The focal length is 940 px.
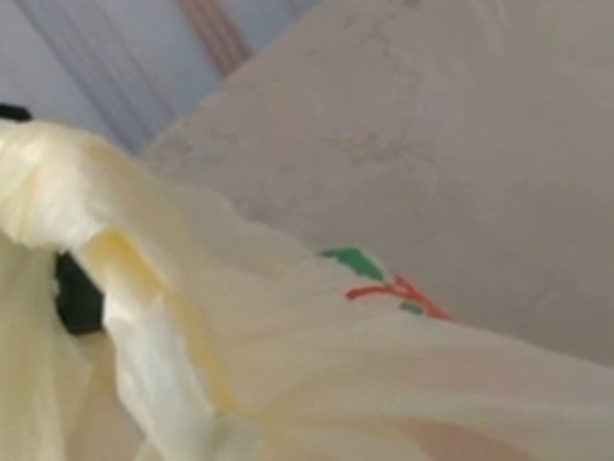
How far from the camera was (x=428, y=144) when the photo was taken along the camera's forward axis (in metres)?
0.574

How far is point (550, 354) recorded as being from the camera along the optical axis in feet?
1.368

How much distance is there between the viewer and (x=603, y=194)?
48.3 cm

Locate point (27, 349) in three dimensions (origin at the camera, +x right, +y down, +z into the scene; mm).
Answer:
(-57, 25, 192)

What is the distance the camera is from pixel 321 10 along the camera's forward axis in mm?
749

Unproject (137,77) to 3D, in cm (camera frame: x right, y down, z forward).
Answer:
(-14.1, -12.7, 78.0)

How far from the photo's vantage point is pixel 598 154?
50.5 centimetres

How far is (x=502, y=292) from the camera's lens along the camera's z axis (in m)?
0.468

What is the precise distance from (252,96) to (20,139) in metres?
0.538

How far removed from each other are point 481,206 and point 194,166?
0.782 ft

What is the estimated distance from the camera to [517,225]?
1.625 feet

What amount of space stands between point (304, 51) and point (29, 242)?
563 mm

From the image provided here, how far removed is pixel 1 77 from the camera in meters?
0.720

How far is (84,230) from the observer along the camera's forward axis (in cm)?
16.1

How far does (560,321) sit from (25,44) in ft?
1.558

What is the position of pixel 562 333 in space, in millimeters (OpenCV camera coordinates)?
(118, 47, 435)
